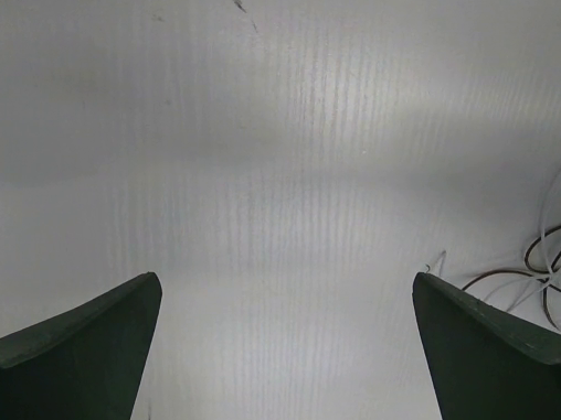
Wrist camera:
- How far are the point at <150, 358> and the point at <496, 376> from each other, in mm? Return JSON.
- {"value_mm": 194}
- What's the distance to the point at <198, 302> from the camera position, in mm? Return JSON.
- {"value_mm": 229}
- am i right that the point at <390, 338> is further from camera than the point at <101, 286>
Return JSON.
- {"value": true}
